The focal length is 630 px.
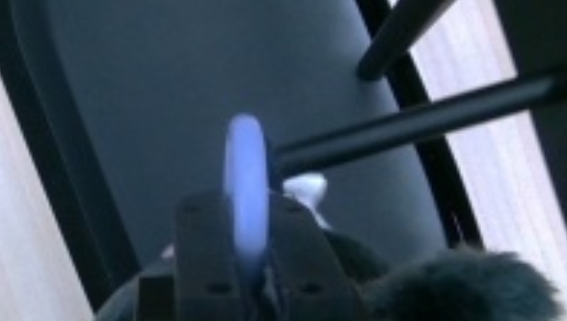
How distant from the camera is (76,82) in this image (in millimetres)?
278

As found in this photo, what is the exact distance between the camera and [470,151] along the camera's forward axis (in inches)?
10.98

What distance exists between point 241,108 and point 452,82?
89mm

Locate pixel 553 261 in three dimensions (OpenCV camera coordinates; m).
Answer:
(0.110, 0.043, 0.278)

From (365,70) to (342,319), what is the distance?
19.5 centimetres

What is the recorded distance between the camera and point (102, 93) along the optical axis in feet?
0.91

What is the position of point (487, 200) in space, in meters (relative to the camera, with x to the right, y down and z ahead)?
(0.083, 0.017, 0.278)

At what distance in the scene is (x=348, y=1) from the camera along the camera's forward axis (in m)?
0.28

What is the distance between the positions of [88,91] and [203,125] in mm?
56

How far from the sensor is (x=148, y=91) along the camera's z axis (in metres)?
0.28

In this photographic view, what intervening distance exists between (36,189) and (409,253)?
0.17 meters

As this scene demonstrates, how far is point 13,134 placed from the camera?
27.9cm

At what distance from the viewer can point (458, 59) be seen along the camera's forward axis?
0.28 m

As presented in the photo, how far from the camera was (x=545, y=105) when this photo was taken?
0.10 metres

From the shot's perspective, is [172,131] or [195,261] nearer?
[195,261]

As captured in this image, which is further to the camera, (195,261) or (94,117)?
(94,117)

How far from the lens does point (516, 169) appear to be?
279 mm

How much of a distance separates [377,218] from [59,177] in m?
0.14

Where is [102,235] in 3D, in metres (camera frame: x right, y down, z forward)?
(-0.082, 0.034, 0.277)

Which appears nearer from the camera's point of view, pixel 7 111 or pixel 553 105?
pixel 553 105
